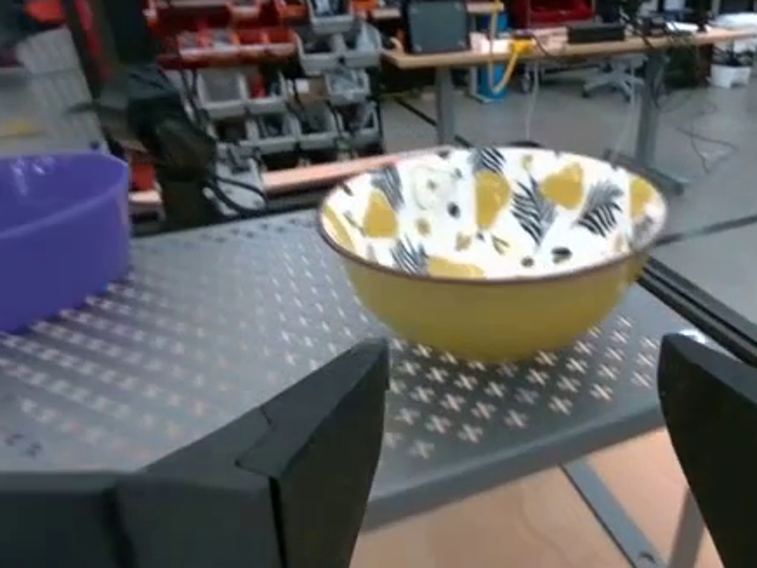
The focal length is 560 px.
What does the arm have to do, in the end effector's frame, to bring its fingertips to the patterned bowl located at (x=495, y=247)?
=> 0.1 in right, 1.0 in down, 5.5 in forward
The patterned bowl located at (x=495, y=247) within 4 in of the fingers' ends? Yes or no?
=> no
